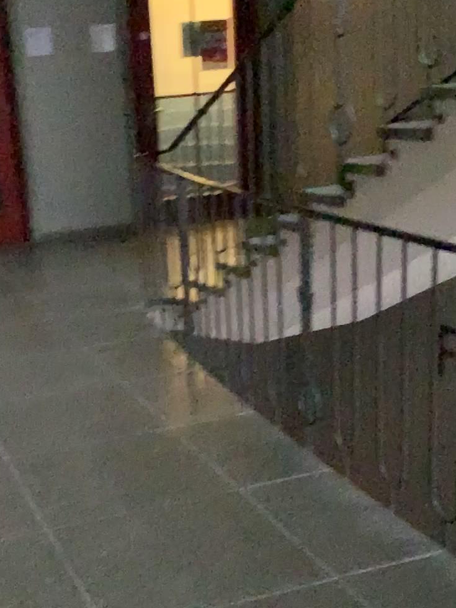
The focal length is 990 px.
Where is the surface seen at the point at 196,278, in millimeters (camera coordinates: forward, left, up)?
(4415, 141, 111)

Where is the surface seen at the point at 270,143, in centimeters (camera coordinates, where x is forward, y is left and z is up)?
(490, -21, 78)

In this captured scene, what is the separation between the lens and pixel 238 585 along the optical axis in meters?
2.78

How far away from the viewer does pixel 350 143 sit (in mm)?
4403

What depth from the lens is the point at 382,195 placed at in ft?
14.2

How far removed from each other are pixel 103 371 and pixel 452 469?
7.33 ft

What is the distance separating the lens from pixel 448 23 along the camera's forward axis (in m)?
3.76

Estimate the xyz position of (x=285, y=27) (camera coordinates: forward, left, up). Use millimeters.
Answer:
(4728, -263, 1291)

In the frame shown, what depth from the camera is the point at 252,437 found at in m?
3.84

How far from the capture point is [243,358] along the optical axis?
13.3ft

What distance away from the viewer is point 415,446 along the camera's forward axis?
3.02 m

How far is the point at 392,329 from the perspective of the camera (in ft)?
10.3

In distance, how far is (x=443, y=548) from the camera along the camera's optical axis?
9.50 feet
